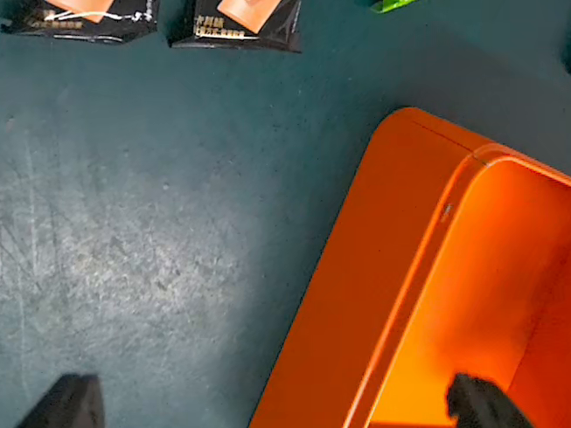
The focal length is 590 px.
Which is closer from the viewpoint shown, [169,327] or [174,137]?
[174,137]

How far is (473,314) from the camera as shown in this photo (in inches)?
13.96

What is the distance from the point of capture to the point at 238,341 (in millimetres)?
279

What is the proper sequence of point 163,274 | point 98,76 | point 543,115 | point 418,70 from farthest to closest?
point 543,115 → point 418,70 → point 163,274 → point 98,76

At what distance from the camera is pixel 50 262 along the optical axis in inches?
8.69

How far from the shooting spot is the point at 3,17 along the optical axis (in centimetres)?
17.8

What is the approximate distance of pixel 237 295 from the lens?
268 millimetres

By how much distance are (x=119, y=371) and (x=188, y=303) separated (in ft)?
0.118

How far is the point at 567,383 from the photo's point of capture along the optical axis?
375 millimetres

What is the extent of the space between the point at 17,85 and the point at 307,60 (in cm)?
11.1

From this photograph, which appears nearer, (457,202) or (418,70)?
(457,202)

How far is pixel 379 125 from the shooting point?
0.881 ft

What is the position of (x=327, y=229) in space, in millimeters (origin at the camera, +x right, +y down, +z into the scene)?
(19, 4, 279)

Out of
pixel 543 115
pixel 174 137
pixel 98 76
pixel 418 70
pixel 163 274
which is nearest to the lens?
pixel 98 76

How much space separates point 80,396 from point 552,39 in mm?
295

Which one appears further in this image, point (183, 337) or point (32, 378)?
point (183, 337)

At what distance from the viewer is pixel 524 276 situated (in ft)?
1.196

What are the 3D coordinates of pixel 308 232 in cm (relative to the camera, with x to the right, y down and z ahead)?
(1.0, 0.6, 27.4)

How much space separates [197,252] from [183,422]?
0.077 metres

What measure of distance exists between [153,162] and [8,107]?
0.180 feet

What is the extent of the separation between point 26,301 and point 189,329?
0.068 m

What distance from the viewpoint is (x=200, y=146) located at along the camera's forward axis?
231mm

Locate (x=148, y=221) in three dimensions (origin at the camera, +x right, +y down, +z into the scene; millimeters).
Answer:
(-53, 1, 233)
